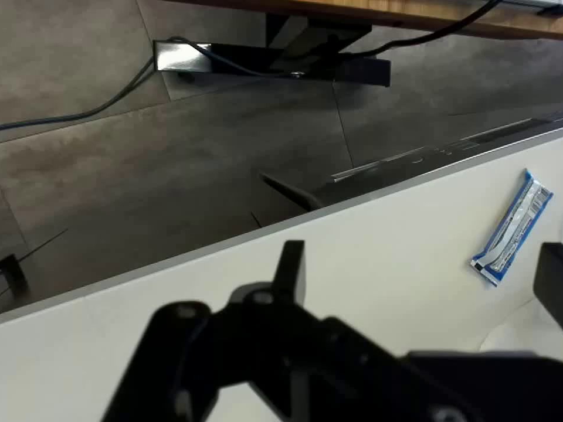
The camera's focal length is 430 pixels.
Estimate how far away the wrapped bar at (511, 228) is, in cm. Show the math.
Actual size ≈ 12.9 cm
Opposite edges: (483, 276), (539, 182)
Apparent size = √((539 − 483)² + (276 − 182)²) = 109 px
Depth = focal length × actual size / apparent size = 430 × 12.9 / 109 = 50.9 cm
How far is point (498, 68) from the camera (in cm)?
149.4
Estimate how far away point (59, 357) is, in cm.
39.9
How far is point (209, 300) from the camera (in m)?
0.431
